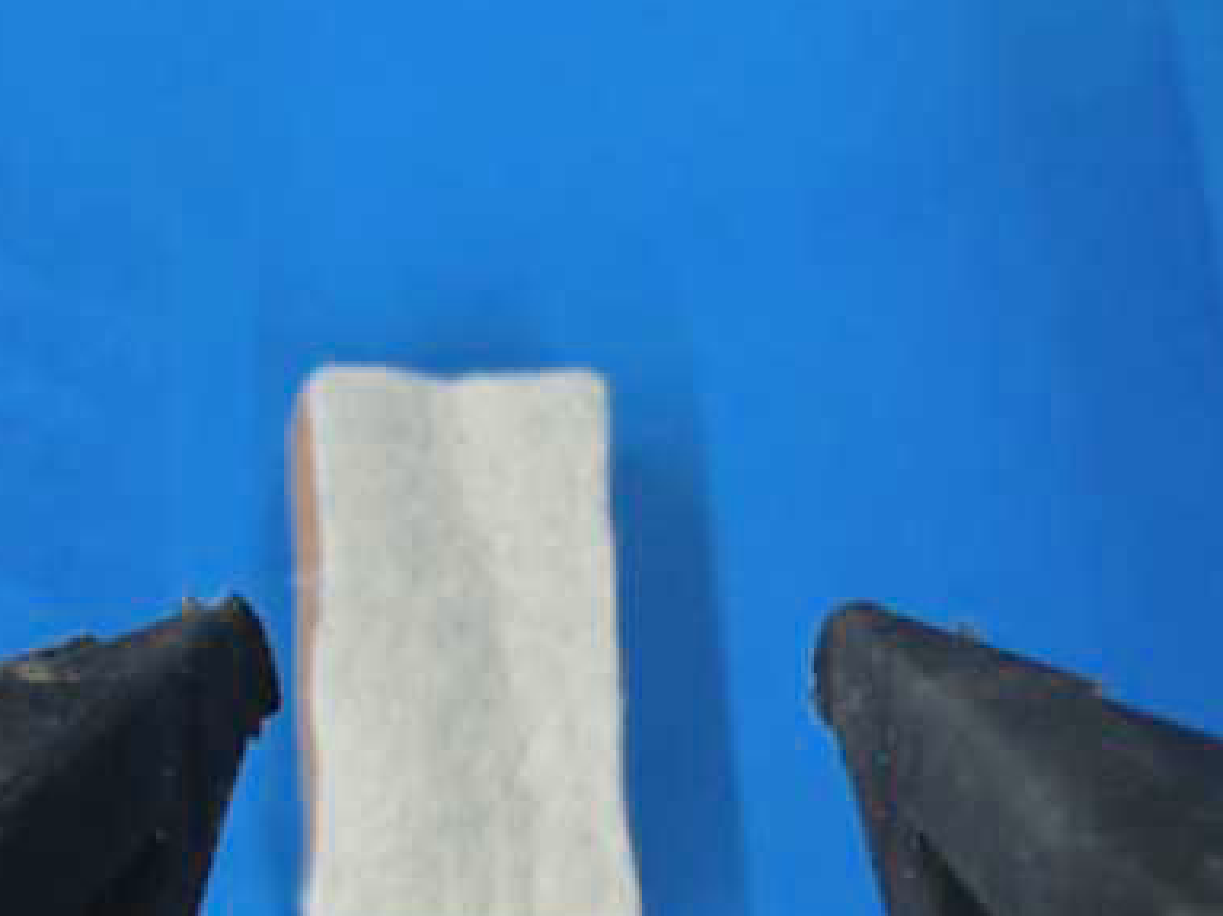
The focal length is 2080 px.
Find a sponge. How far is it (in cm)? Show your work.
Pixel: (451, 499)
Edges: (299, 676), (618, 666)
Size in the image = √((618 - 299)² + (676 - 666)²) = 319 px
Real size ≈ 5.6 cm
Depth = focal length × real size / size in the image = 2080 × 5.6 / 319 = 36.5 cm
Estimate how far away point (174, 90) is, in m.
0.43
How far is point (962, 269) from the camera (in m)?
0.44
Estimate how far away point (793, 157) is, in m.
0.44
